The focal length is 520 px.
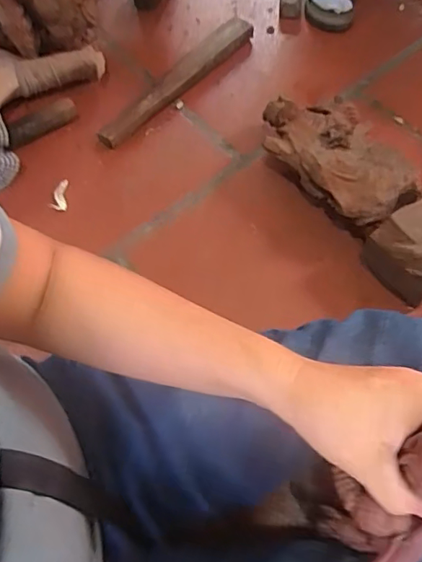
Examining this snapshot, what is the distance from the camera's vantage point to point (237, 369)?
0.330 metres

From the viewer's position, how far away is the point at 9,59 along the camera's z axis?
2.811 feet

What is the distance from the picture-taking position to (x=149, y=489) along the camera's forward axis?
439mm

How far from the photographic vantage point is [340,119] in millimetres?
750

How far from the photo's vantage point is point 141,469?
439 mm

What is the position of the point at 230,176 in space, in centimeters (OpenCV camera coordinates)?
(3.2, -16.8, 82.5)

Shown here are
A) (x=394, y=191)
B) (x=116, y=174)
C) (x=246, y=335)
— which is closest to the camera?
(x=246, y=335)

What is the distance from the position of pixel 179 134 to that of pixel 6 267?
0.608m

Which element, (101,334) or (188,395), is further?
(188,395)

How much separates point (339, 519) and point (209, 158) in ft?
1.971

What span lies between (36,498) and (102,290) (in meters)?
0.143

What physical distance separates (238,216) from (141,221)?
0.151m

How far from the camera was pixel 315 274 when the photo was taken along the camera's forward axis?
0.744 m

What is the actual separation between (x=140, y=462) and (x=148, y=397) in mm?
53

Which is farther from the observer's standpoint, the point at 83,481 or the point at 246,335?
the point at 83,481

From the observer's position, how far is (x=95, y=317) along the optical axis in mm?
358

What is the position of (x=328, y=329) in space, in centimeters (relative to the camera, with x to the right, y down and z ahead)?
(10.5, 4.2, 45.8)

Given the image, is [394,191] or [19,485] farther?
[394,191]

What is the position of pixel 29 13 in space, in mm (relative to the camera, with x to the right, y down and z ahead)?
(-291, -433, 838)

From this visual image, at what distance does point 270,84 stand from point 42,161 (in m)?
0.425

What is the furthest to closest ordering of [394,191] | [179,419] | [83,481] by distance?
1. [394,191]
2. [179,419]
3. [83,481]

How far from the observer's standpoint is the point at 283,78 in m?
0.942

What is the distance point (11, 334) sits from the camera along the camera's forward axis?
0.386 m
